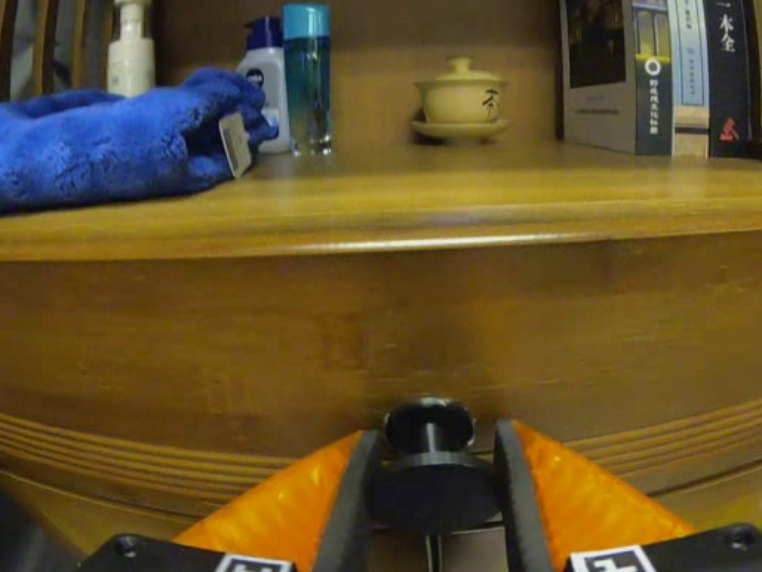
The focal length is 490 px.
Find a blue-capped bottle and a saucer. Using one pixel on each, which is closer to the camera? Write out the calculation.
Blue-capped bottle: at (306, 18), depth ≈ 34.7 cm
Saucer: at (457, 132), depth ≈ 40.4 cm
Depths: 34.7 < 40.4
Answer: blue-capped bottle
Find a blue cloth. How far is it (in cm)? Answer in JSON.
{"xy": [74, 147], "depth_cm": 16.5}
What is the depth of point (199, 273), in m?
0.13
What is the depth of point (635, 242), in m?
0.15
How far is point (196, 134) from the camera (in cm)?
20.2
